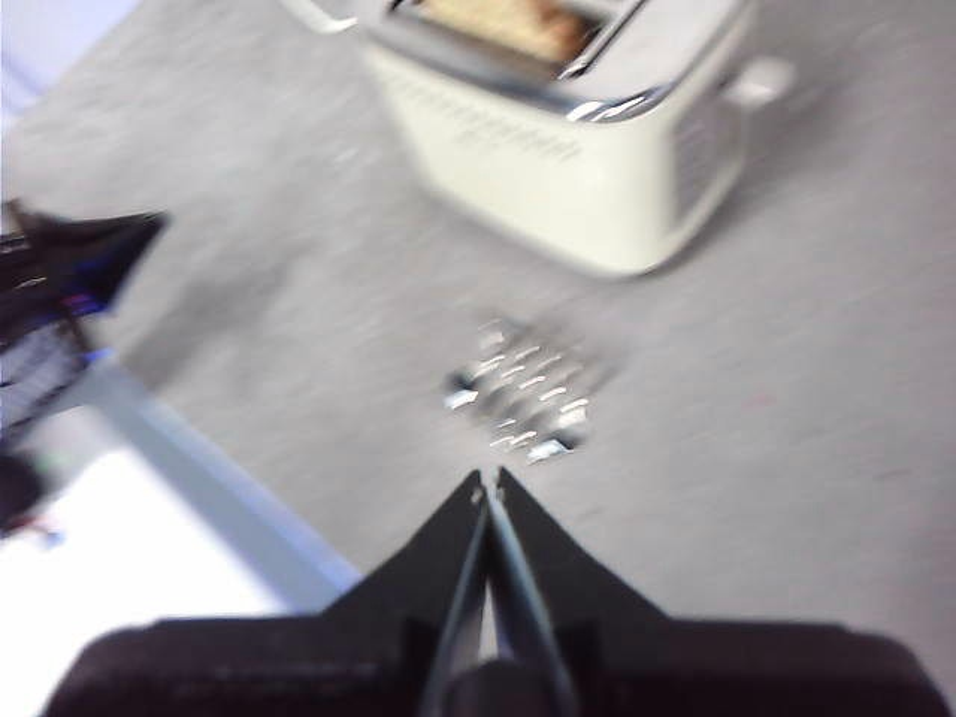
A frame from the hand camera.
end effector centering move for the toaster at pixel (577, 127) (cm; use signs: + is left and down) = [-4.8, -5.5]
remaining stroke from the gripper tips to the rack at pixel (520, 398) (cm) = 34.8
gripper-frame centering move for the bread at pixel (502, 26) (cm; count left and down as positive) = [-0.7, -10.9]
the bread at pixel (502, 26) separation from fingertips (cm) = 35.0
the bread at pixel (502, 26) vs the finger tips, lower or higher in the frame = higher
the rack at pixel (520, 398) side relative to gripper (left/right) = right
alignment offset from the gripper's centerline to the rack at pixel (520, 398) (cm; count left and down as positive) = [-2.2, 13.7]
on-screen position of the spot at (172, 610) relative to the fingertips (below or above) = below
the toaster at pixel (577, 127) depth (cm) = 37.6
